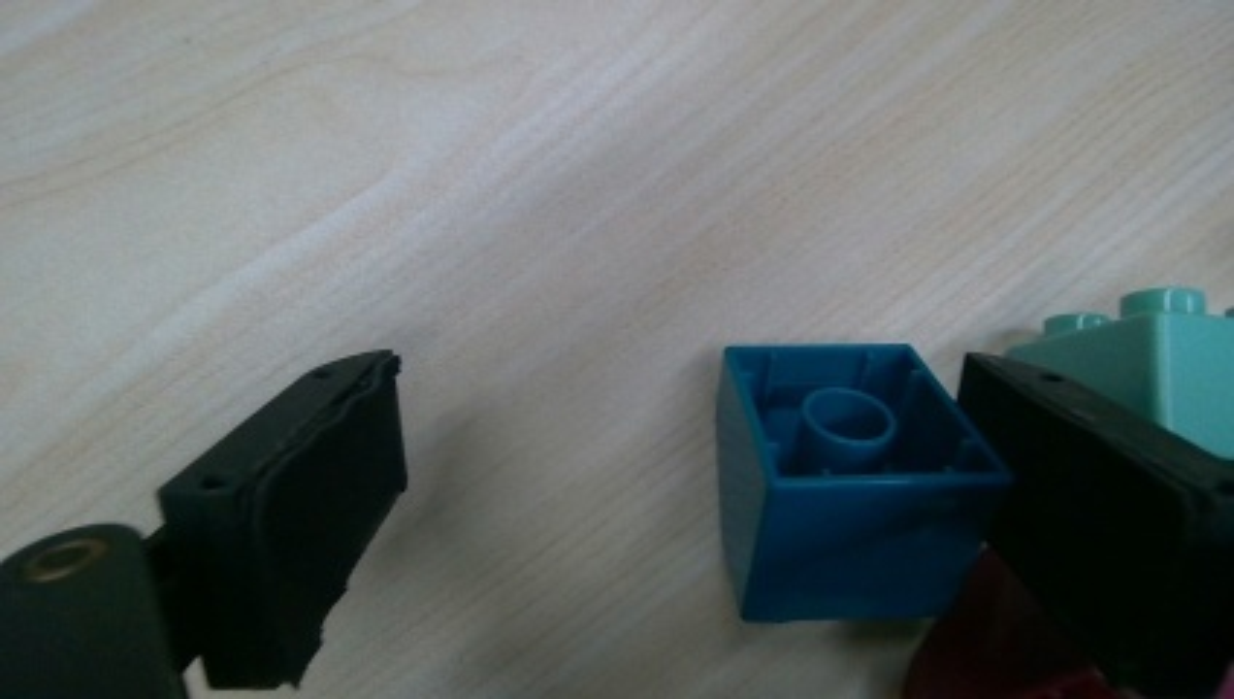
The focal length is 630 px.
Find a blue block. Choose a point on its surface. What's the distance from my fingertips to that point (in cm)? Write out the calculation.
Where the fingertips would meet: pixel (670, 391), depth ≈ 11.4 cm
Blue block: pixel (842, 484), depth ≈ 7.1 cm
Ahead = object depth - fingertip depth = 7.1 - 11.4 = -4.3 cm
Right of the fingertips ≈ 1.6 cm
Down from the fingertips ≈ 0.8 cm
Total distance = sqrt(ahead^2 + right^2 + down^2) = sqrt((-4.3)^2 + 1.6^2 + 0.8^2) = 4.7 cm
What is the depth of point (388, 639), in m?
0.104
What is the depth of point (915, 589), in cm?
8.3
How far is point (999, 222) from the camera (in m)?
0.118
